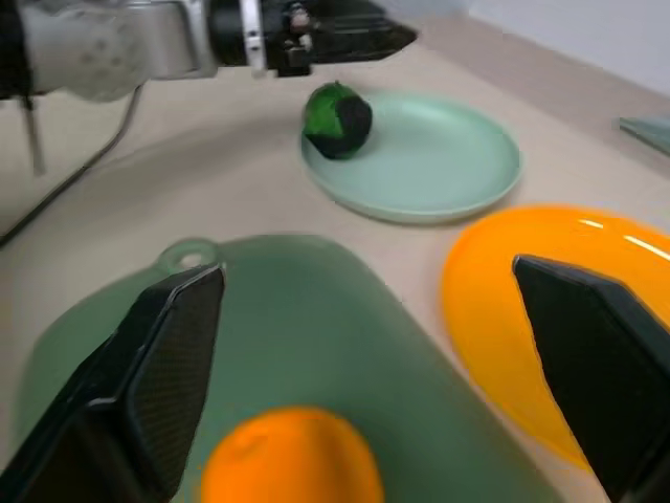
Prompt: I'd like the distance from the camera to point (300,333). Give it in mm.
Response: About 244 millimeters

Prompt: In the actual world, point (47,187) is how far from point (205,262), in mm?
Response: About 172 millimeters

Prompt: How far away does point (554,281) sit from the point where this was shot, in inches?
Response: About 3.3 inches

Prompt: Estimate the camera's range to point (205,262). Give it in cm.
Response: About 28.3 centimeters

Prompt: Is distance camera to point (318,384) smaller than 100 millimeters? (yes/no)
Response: No

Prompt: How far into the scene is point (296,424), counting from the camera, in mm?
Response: About 153 millimeters

